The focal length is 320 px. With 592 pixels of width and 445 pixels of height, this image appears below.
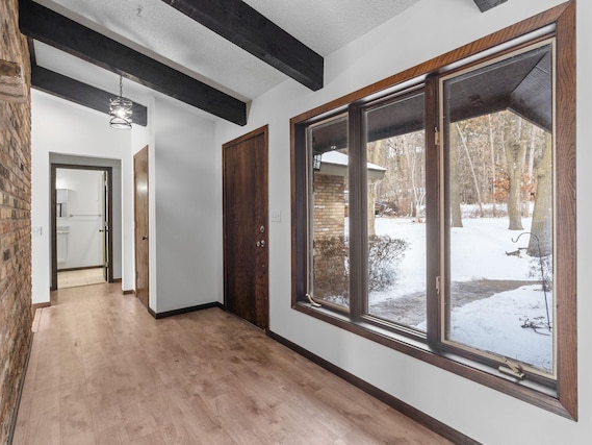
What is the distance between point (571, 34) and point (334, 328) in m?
2.16

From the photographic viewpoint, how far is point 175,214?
4.03m

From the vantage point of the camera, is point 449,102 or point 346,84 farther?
point 346,84

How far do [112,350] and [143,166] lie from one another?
2.48 m

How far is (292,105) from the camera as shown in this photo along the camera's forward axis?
2.97 metres

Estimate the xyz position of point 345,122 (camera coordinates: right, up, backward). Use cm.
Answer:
(40, 80, -261)

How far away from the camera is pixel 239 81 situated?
3214mm

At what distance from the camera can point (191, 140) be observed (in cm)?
415

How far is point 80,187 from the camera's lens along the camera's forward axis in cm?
713

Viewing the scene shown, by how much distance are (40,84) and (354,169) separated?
3.75 meters

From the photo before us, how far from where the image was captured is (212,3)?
1960 millimetres

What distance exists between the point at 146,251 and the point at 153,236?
464 millimetres

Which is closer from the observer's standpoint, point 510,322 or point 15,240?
point 510,322

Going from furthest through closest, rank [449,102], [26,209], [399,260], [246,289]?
[246,289]
[26,209]
[399,260]
[449,102]

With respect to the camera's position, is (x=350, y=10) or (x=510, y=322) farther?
(x=350, y=10)

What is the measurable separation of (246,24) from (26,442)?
281 cm

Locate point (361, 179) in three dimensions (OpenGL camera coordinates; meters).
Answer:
(0.50, 0.33, -2.50)

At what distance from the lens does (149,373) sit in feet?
8.36

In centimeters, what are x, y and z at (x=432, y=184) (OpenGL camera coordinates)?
(81, 22, -196)

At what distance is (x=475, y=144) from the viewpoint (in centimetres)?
182

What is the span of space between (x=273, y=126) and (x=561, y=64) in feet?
7.52

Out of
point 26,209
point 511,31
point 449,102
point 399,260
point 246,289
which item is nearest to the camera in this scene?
point 511,31

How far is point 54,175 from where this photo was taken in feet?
16.6
